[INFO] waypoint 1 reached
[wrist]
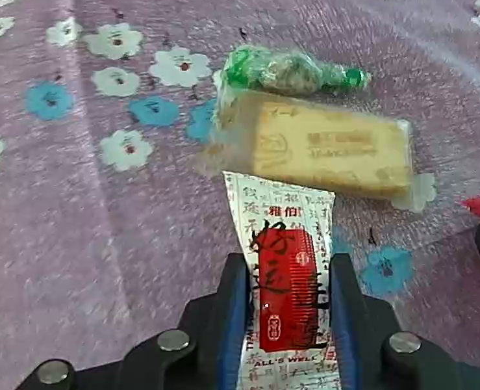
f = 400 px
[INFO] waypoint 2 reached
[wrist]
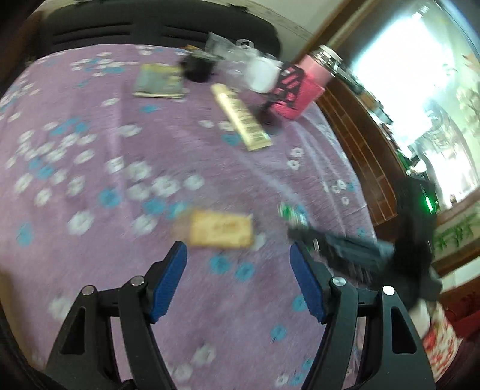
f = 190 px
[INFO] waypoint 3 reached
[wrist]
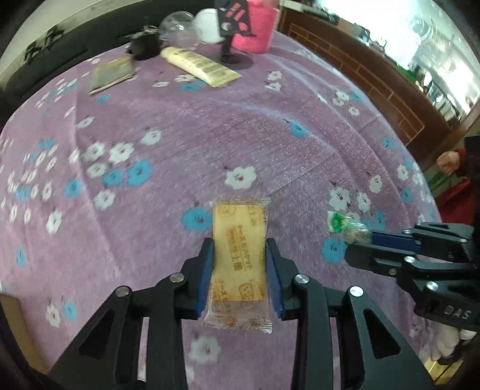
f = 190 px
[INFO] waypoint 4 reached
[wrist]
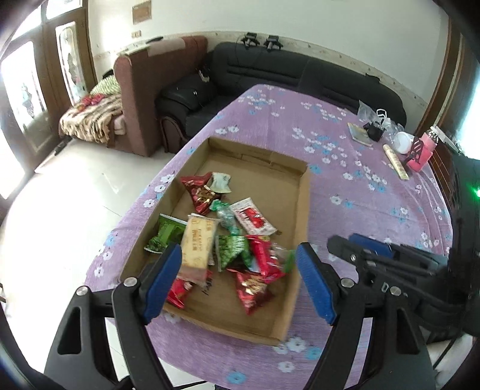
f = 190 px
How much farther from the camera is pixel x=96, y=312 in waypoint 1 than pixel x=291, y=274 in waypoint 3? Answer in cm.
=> 5 centimeters
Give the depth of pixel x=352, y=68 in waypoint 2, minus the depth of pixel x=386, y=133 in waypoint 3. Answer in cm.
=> 67 centimeters
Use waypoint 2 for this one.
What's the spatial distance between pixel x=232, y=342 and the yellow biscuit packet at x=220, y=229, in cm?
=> roughly 12 centimeters
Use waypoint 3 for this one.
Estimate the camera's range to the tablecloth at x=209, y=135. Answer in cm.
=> roughly 17 centimeters
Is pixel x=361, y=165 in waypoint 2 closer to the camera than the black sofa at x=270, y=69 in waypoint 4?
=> yes
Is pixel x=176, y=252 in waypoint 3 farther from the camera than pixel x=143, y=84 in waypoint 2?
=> no
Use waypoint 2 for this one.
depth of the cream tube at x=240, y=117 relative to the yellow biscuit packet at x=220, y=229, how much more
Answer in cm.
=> roughly 9 centimeters
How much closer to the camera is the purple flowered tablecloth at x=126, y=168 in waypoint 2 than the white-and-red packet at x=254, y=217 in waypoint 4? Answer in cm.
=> 10 centimeters
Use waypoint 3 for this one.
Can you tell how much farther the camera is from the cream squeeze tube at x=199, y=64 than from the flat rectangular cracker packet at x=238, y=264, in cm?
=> roughly 10 centimeters
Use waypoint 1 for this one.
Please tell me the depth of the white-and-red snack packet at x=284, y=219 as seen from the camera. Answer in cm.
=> roughly 12 centimeters
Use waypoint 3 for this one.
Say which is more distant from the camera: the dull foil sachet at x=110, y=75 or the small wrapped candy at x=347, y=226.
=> the dull foil sachet
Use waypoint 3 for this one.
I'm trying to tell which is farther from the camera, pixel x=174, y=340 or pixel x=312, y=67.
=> pixel x=312, y=67
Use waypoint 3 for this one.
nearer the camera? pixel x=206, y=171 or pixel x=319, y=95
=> pixel x=206, y=171
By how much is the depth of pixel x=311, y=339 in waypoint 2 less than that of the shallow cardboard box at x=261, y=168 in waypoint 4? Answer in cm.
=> 18 centimeters
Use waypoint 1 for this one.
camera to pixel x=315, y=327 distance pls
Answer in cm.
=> roughly 11 centimeters
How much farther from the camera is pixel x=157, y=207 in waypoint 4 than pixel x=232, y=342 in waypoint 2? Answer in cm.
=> 10 centimeters
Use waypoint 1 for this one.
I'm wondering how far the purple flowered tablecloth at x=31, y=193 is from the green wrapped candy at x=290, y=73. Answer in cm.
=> roughly 12 centimeters
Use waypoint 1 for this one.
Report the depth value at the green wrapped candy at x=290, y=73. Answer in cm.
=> roughly 16 centimeters
